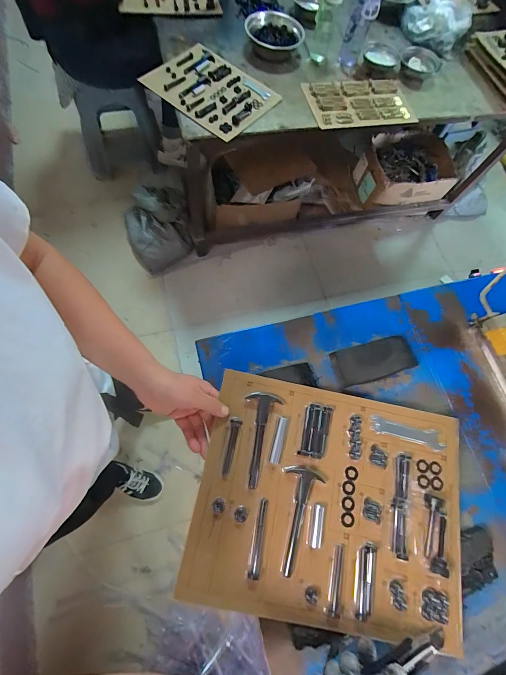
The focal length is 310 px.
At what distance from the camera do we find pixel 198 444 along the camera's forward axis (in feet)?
1.549

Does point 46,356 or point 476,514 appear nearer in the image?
point 46,356

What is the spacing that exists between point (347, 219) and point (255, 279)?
71.9cm

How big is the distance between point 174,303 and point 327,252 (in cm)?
96.2

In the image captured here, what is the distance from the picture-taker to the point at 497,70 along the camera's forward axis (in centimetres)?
141.1

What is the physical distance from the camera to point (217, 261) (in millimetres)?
1703

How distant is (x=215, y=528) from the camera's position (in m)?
0.443

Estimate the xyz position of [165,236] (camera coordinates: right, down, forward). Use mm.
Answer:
(-471, -550, 1653)

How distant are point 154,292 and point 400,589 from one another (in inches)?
60.91

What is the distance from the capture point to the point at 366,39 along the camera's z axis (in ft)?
4.297

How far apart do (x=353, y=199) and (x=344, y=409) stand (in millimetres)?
1890

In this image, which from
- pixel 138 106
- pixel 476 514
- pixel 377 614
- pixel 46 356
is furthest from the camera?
pixel 138 106

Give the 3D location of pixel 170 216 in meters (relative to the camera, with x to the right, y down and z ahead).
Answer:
(-0.448, -0.663, 1.663)

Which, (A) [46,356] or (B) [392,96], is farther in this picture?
(B) [392,96]

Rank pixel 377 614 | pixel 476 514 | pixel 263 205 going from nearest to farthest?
pixel 377 614 → pixel 476 514 → pixel 263 205

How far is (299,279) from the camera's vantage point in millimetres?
1779

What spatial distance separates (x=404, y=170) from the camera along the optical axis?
205.3 cm

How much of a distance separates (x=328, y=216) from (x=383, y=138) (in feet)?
2.288

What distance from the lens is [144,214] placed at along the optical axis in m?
1.648

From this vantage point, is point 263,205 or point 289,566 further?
point 263,205

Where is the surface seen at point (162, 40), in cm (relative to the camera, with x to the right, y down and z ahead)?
(-34.7, -114.4, 115.3)

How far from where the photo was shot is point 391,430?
0.506 metres

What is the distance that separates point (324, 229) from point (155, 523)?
1855 millimetres
